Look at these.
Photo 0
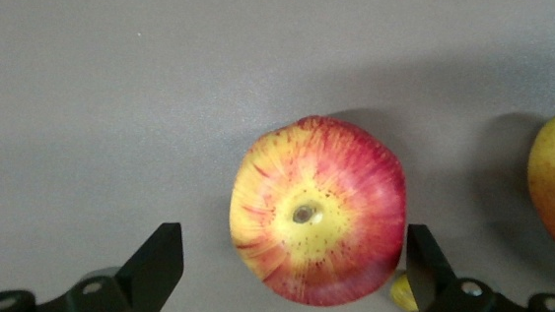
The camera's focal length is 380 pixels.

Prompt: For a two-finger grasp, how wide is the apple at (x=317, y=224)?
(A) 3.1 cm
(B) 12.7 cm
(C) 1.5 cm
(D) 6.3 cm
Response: D

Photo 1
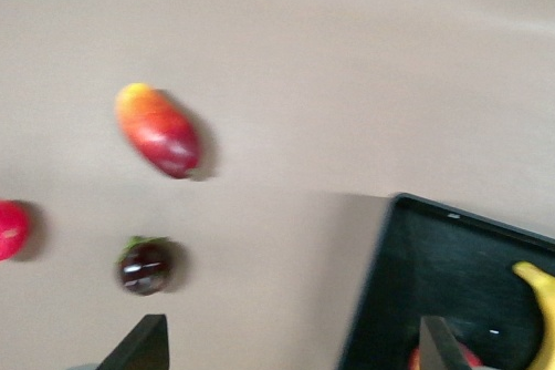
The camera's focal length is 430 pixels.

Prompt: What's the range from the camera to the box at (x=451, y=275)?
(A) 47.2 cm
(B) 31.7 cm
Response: A

